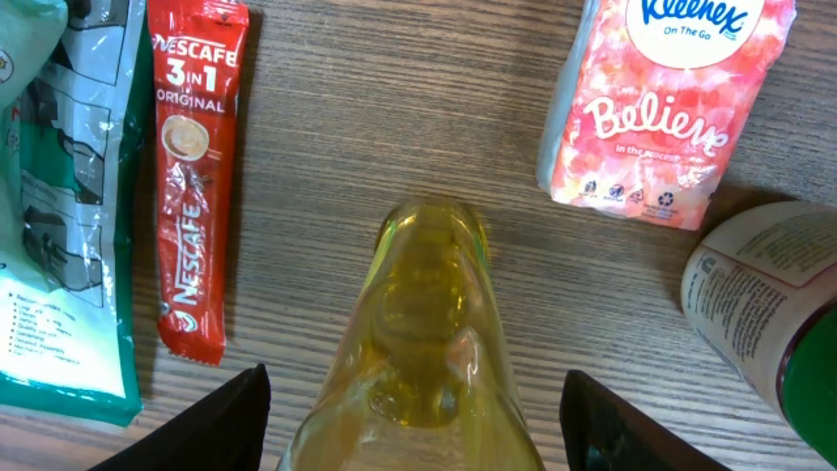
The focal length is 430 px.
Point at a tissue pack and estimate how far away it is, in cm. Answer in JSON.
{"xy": [668, 105], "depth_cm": 13.0}
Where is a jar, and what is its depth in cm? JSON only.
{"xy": [765, 308], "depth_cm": 12.7}
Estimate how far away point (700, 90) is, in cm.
12.7
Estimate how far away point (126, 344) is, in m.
0.193
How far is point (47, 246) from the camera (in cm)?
17.6
